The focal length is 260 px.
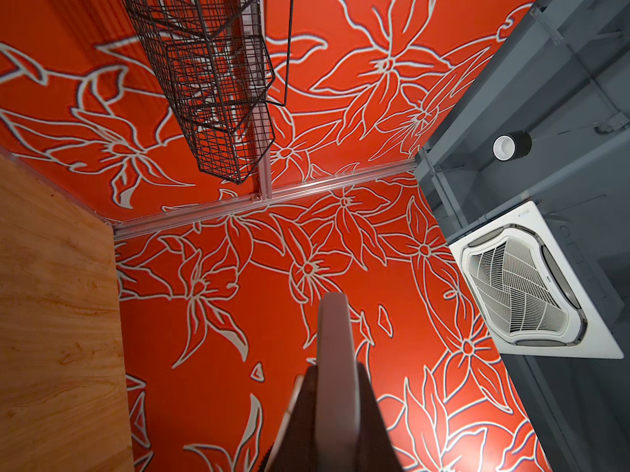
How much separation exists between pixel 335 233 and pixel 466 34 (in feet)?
1.81

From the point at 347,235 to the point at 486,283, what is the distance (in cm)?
189.4

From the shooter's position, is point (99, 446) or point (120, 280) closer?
point (99, 446)

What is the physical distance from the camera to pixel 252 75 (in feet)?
1.39

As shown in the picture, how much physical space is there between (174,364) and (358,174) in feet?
2.40

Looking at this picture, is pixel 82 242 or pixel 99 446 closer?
pixel 99 446

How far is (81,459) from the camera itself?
433 millimetres

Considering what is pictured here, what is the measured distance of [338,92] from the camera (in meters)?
0.55

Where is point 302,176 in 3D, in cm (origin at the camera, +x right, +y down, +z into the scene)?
(-3.5, -17.3, 81.9)

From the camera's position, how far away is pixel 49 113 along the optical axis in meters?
0.42

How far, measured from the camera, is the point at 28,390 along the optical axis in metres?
0.38

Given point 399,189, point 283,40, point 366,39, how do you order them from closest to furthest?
point 283,40
point 366,39
point 399,189

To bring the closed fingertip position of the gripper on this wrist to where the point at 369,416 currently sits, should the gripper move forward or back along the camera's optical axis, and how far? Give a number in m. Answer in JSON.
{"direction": "back", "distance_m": 0.026}

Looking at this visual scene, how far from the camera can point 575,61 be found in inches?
72.65

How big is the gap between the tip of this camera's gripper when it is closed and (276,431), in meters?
0.70

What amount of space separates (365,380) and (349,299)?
0.71 meters

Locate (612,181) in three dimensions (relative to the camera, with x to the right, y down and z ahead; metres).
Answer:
(2.181, -0.369, 1.799)

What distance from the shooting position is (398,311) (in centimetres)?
78.5

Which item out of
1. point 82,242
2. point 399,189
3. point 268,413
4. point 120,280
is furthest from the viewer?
point 399,189

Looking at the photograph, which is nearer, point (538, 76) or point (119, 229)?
point (119, 229)

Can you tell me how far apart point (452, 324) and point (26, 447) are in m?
0.89

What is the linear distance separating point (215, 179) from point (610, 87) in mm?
2709

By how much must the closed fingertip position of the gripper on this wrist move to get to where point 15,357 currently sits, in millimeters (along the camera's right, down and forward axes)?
(-386, 97, 271)

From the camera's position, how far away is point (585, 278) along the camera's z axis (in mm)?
1574

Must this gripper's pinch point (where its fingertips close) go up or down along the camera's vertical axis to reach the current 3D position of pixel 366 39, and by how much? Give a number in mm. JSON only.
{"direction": "up", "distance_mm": 373}

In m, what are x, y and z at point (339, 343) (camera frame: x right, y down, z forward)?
(0.009, 0.033, 0.090)

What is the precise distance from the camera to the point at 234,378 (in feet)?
2.25
